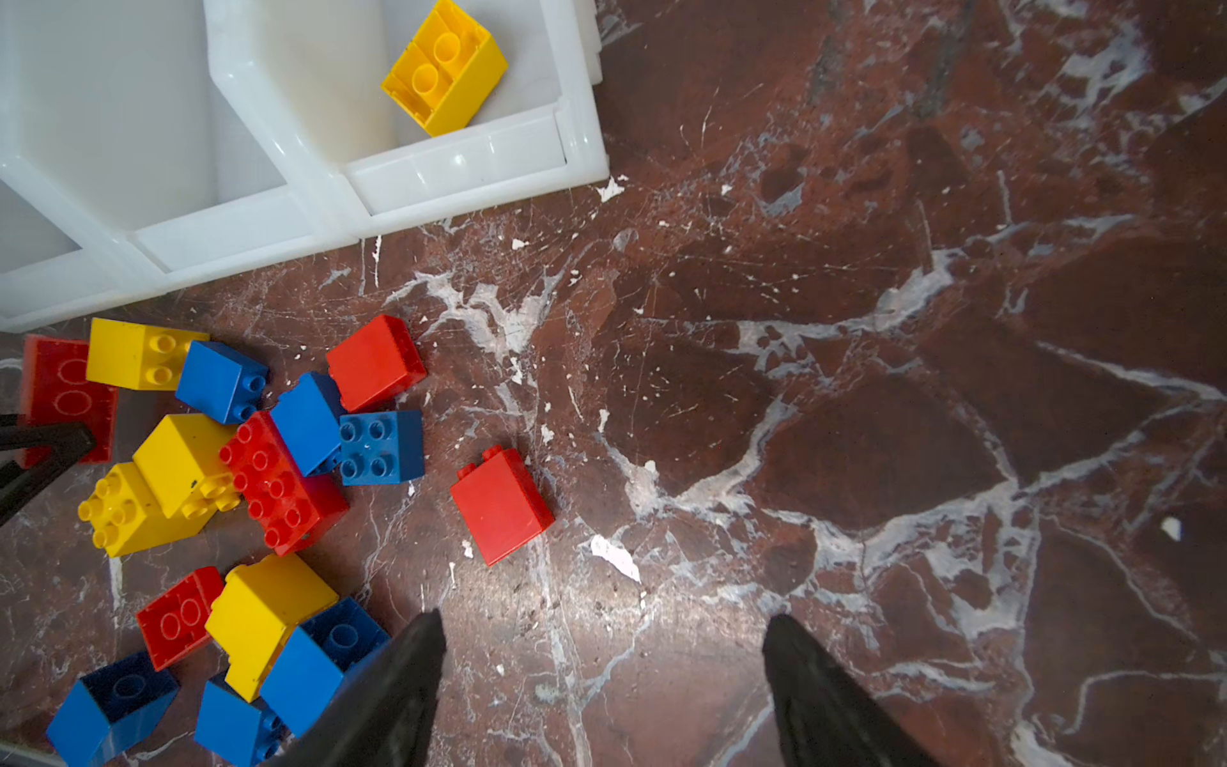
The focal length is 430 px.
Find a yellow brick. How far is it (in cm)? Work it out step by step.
Pixel: (138, 355)
Edges: (142, 390), (151, 326)
Size in the image = √((151 - 142)² + (390 - 326)²) = 65 px
Real size ≈ 3.2 cm
Distance from the camera = focal length × real size / size in the image = 430 × 3.2 / 65 = 21.2 cm
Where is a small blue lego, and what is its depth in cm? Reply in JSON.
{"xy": [381, 438], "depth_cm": 20.0}
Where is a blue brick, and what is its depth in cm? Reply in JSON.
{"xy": [326, 650], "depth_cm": 20.7}
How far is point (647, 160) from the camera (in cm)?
19.8
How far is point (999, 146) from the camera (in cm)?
16.7
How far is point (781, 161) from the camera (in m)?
0.185
